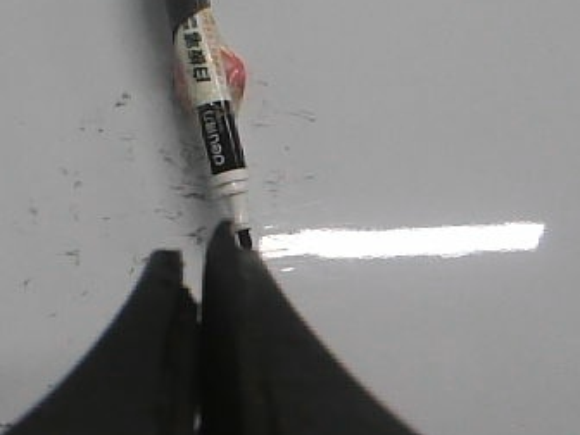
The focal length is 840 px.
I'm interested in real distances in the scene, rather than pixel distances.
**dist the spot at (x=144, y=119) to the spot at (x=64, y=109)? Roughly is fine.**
3cm

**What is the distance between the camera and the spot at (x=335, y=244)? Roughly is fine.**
35cm

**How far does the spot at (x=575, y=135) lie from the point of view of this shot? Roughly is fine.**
36cm

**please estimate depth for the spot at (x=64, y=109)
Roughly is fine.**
34cm

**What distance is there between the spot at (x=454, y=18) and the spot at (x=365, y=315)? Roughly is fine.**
13cm

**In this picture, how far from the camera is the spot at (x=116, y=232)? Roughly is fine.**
34cm

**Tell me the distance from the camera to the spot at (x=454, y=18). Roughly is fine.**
36cm

